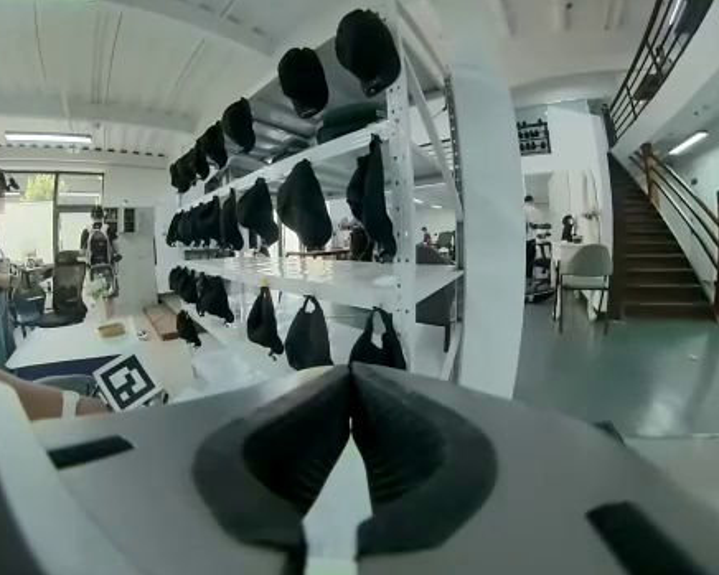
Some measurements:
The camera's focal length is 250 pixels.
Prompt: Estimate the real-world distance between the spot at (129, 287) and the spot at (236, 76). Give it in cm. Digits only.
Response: 381.9

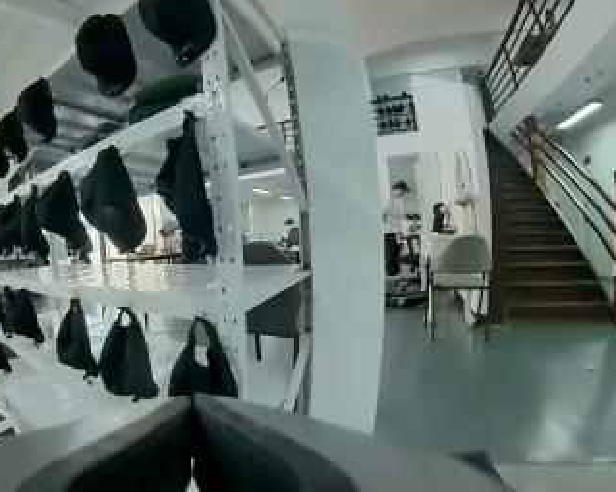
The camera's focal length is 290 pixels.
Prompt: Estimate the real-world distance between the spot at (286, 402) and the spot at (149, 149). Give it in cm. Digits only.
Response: 86.9

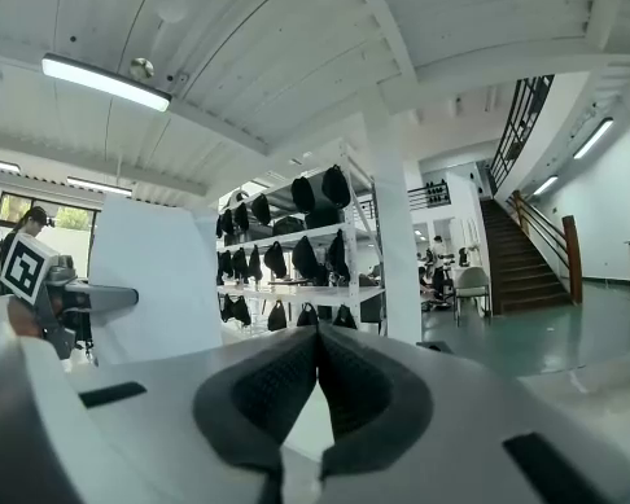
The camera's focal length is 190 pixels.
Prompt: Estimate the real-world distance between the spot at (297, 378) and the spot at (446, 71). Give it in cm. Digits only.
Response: 214.1

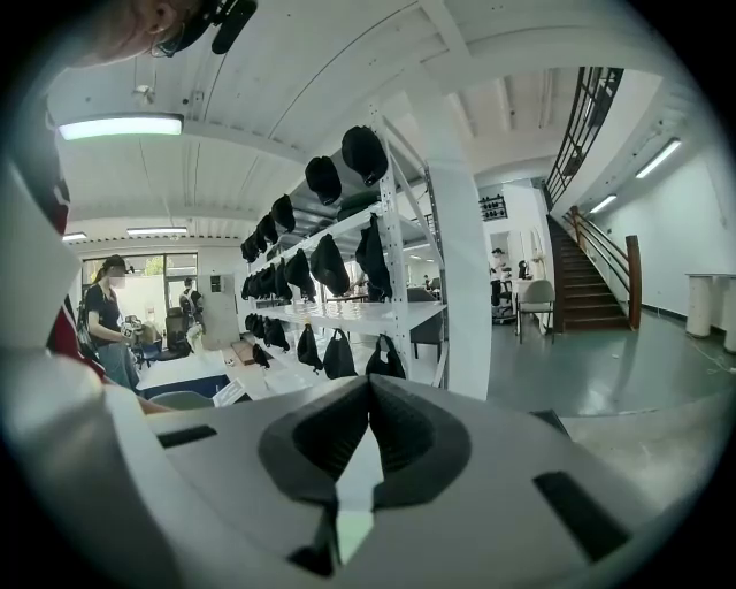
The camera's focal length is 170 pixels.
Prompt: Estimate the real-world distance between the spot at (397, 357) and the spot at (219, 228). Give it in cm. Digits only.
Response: 484.3

